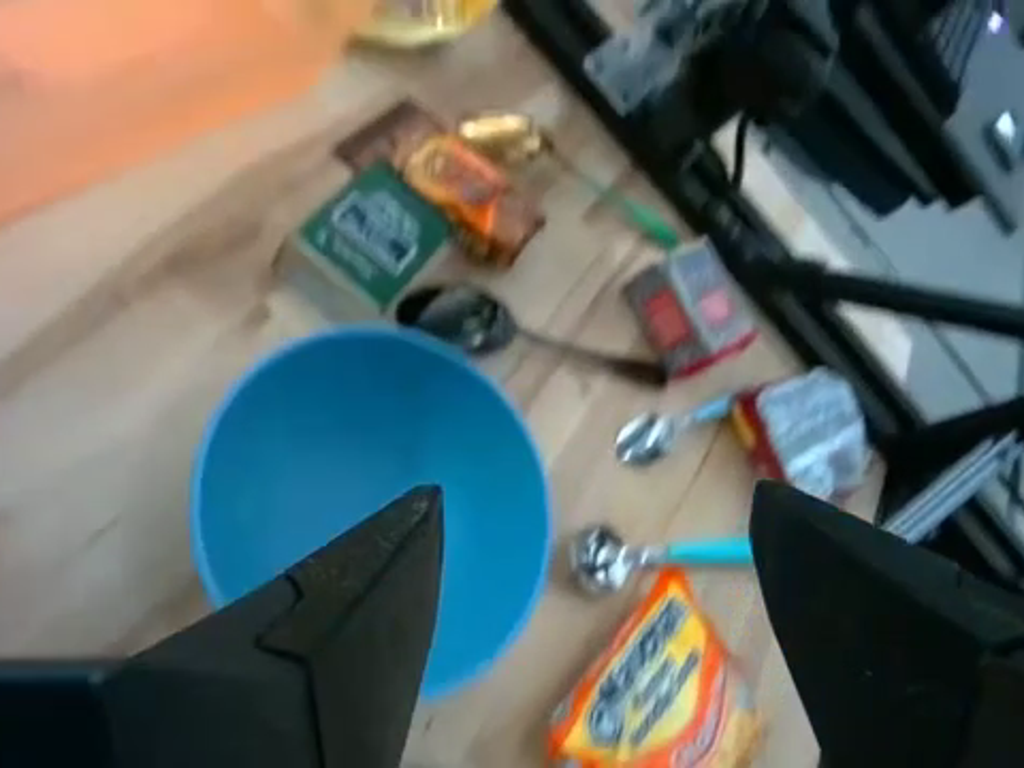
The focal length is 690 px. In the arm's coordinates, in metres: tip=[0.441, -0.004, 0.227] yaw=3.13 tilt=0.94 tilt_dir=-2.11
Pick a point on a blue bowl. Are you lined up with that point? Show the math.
Blue bowl: pixel (363, 417)
Going straight down, the gripper lands at: (239, 626)
Error right in the image ≈ 0.034 m
Error up in the image ≈ 0.094 m
Image right, in the arm's axes = (cos(yaw), sin(yaw)) = (cos(3.13), sin(3.13)) = (-1.000, 0.012)
Image up, in the arm's axes = (-sin(yaw), cos(yaw)) = (-0.012, -1.000)
Move = error right × image right + error up × image up = 0.034 × (-1.000, 0.012) + 0.094 × (-0.012, -1.000) = (-0.035, -0.094) m
Goal = tip + move = (0.441, -0.004) + (-0.035, -0.094) = (0.406, -0.098) m
Distance to move = √((-0.035)² + (-0.094)²) = 0.100 m
Lined up (within 0.02 m)? 0.100 ≥ 0.02, so no
